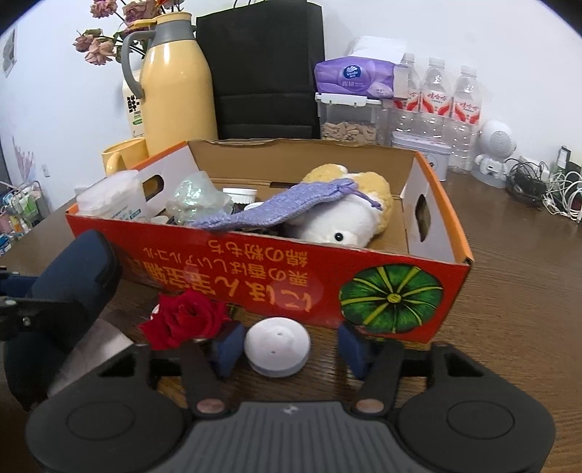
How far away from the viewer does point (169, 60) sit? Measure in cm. 32 centimetres
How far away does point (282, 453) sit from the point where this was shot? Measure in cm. 4 centimetres
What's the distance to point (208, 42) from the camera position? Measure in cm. 40 centimetres
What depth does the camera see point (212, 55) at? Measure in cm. 41 centimetres
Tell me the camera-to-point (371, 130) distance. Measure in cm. 39 centimetres
